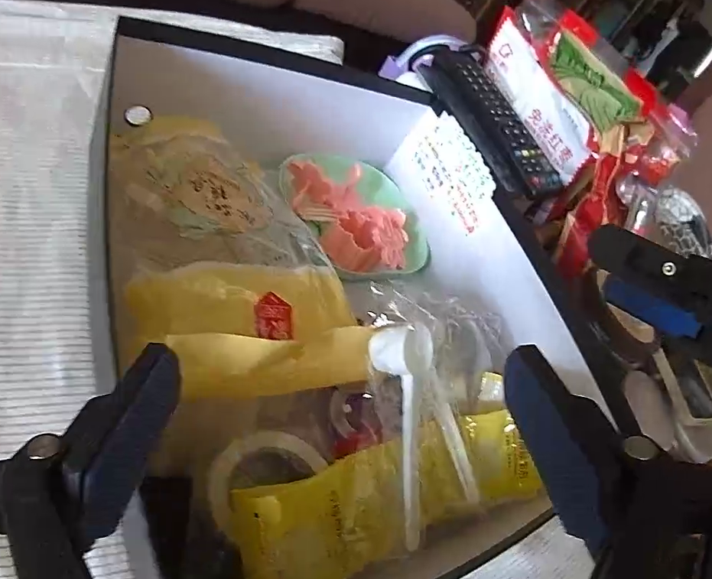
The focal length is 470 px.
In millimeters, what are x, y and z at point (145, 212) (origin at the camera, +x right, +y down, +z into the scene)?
(-113, -39, 233)

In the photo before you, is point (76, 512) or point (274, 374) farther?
point (274, 374)

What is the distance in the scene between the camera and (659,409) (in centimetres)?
33.4

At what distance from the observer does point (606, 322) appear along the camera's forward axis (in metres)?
0.330

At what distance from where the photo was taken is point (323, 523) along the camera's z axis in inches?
6.82

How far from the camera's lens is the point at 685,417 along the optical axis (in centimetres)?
32.3

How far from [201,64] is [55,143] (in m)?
0.131

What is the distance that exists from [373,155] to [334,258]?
0.423ft

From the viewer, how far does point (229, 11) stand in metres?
0.841

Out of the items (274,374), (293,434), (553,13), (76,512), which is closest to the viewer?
(76,512)

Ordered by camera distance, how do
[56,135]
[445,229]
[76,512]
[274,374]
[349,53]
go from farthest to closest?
[349,53], [445,229], [56,135], [274,374], [76,512]

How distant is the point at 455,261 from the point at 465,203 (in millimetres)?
49

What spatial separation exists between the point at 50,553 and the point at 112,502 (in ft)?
0.077

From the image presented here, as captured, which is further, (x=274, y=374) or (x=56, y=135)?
(x=56, y=135)

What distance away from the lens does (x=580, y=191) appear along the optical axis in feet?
1.342

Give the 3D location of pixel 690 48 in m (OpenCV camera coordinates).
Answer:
(2.159, -1.424, 2.149)

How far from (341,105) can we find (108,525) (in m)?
0.350

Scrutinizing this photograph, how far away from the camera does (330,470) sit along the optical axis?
19.0 centimetres

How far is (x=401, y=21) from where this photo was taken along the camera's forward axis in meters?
1.072

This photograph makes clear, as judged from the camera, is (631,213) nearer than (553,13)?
Yes

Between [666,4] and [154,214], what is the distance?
3.156 m

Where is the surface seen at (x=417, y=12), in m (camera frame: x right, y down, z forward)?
(0.170, -0.722, 1.084)

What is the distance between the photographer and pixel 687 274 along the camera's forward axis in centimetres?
14.4
